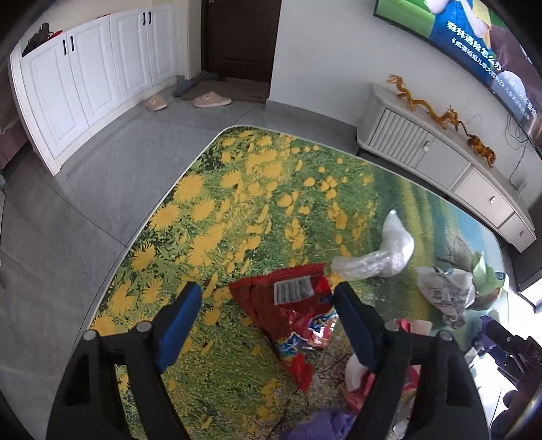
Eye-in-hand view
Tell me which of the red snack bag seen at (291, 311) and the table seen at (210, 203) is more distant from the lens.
table

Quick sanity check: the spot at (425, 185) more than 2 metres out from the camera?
Nope.

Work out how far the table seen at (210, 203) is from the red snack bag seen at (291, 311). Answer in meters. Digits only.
0.143

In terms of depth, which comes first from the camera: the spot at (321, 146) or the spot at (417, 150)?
spot at (321, 146)

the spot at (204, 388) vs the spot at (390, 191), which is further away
spot at (390, 191)

